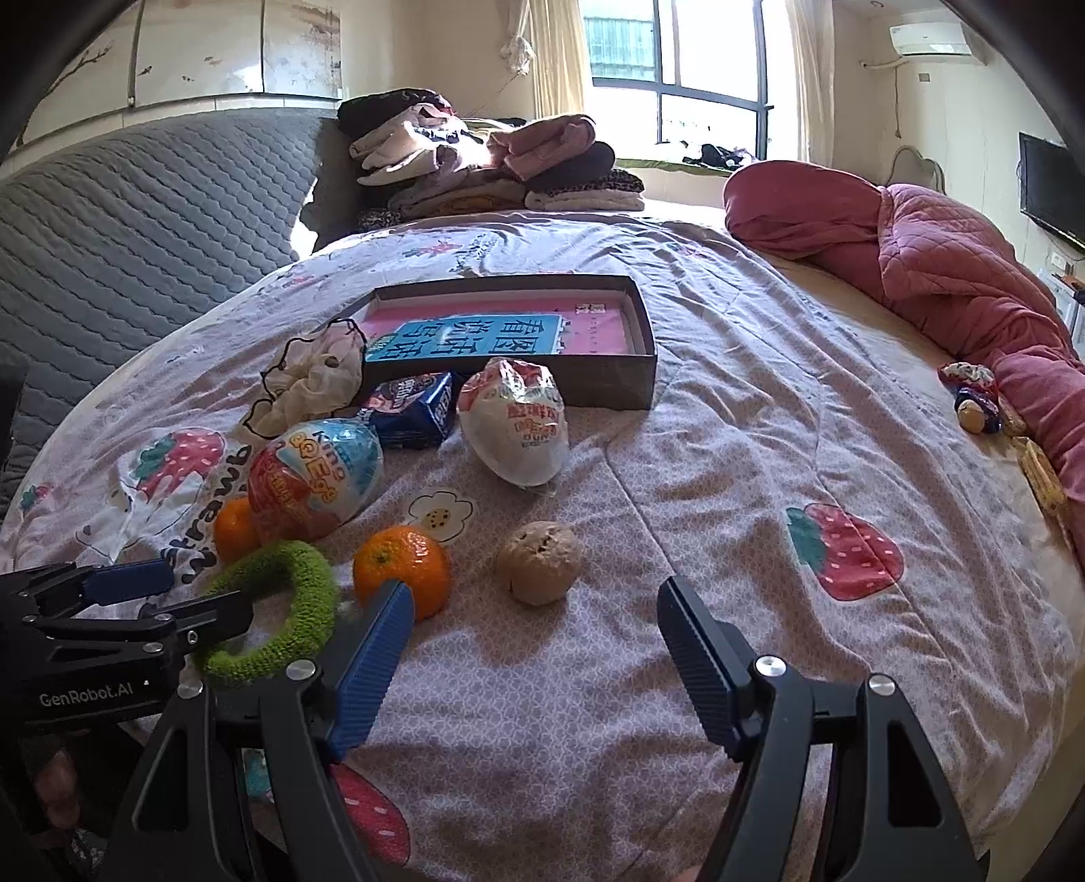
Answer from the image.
Input: In image coordinates where y increases downward, which object has the smaller y value: the walnut at (541, 562) or the blue packet at (411, 408)?
Output: the blue packet
Input: Should a gripper that must stay clear of the walnut at (541, 562) avoid moving left from the white scrunchie at (312, 380), as seen by the camera?
Output: no
Input: Of the right or left border of the picture, which does the white scrunchie at (312, 380) sit away from?
Output: right
